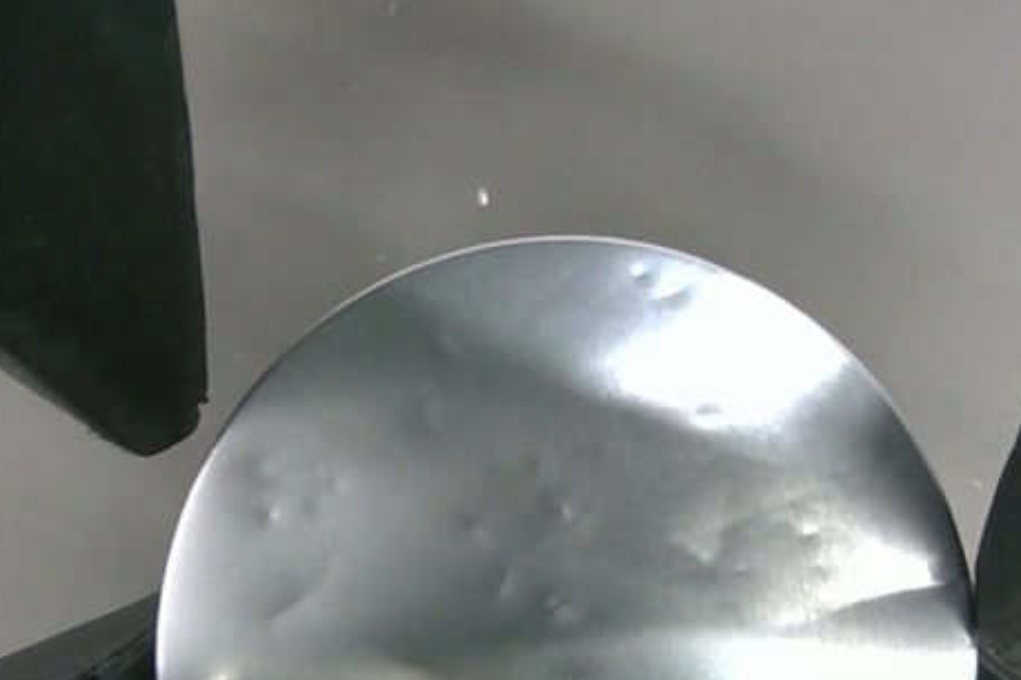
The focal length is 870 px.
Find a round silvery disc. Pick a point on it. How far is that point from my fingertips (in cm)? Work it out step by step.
Where the fingertips would meet: pixel (553, 555), depth ≈ 14.9 cm
Round silvery disc: pixel (559, 643), depth ≈ 8.1 cm
Forward = object depth - fingertip depth = 8.1 - 14.9 = -6.8 cm
Right of the fingertips ≈ 0.0 cm
Down from the fingertips ≈ -0.1 cm
Total distance = √(forward² + right² + down²) = √((-6.8)² + 0.0² + (-0.1)²) = 6.8 cm
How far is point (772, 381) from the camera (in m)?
0.087
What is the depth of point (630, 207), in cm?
16.5
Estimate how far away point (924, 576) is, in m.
0.083
